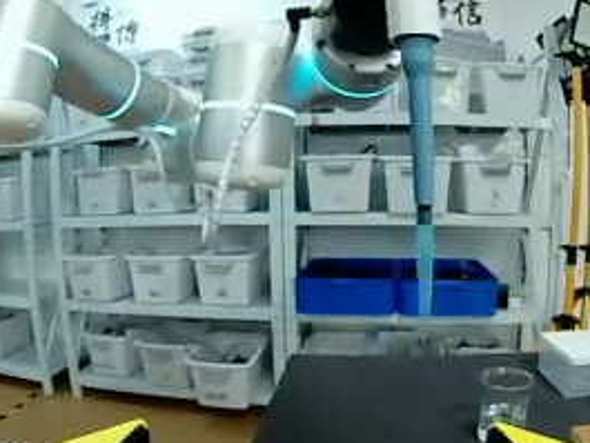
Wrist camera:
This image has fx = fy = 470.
Find the depth of point (337,245).
[a] 14.9 metres
[b] 4.5 metres
[c] 8.2 metres
[d] 2.5 metres
Answer: [d] 2.5 metres
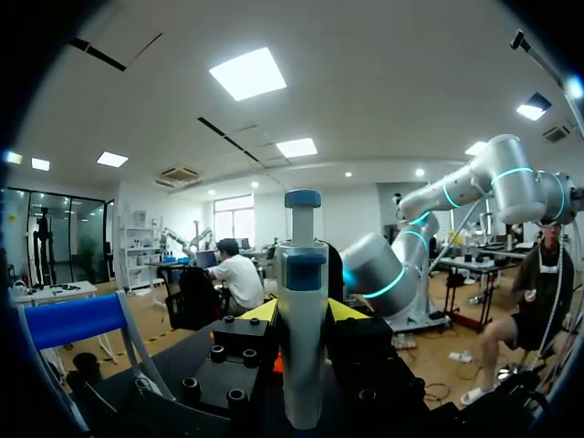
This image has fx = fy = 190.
Find the depth of point (221,132).
[a] 1.3 metres
[b] 2.3 metres
Answer: [b] 2.3 metres
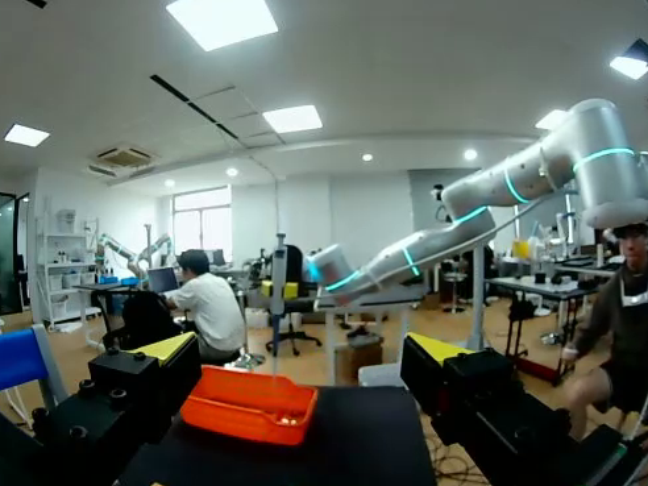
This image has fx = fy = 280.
Find the depth of point (370,337).
[a] 2.4 metres
[b] 1.3 metres
Answer: [a] 2.4 metres
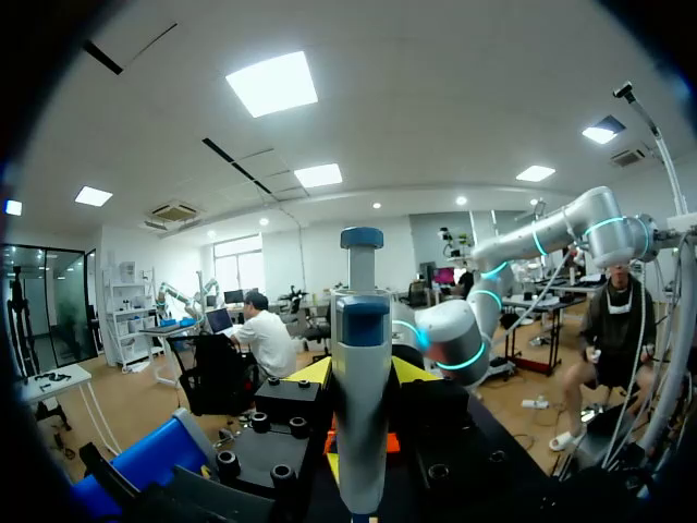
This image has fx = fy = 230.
Find the depth of point (326,86).
[a] 0.7 metres
[b] 2.6 metres
[c] 1.4 metres
[d] 4.7 metres
Answer: [c] 1.4 metres
